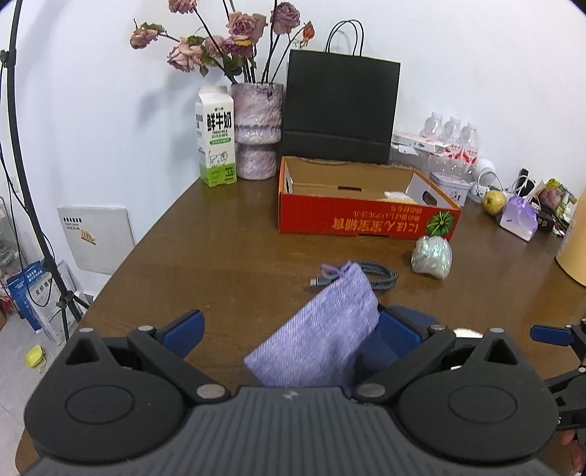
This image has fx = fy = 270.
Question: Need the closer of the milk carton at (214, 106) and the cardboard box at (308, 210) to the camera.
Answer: The cardboard box

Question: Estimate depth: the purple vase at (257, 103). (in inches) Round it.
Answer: Approx. 21 in

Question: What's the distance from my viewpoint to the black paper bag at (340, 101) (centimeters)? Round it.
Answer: Approx. 55 cm

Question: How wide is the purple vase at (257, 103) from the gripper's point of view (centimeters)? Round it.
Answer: Approx. 11 cm

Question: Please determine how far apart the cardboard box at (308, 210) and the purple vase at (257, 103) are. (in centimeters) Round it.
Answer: Approx. 30 cm

